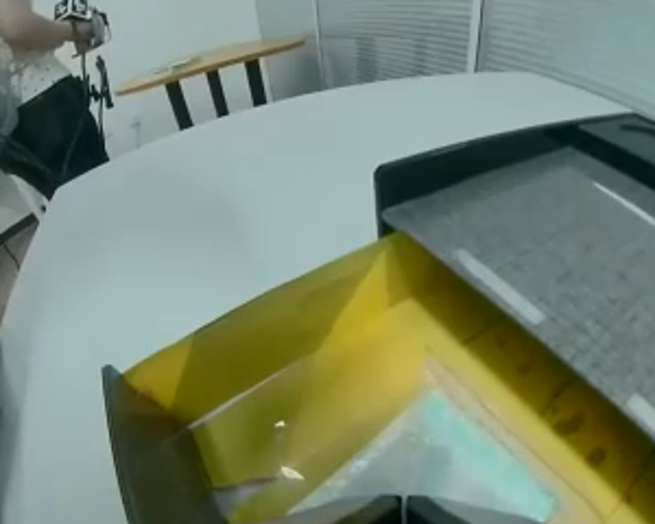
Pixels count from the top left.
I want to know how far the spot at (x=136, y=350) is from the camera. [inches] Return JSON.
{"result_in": 7}

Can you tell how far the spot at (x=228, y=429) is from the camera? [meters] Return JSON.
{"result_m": 0.13}

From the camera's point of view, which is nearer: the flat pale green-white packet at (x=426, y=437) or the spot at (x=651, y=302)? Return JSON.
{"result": "spot at (x=651, y=302)"}

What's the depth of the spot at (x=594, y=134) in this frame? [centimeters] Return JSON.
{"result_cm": 16}

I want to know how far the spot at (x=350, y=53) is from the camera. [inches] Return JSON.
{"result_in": 60}

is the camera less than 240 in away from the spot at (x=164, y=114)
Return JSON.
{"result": true}

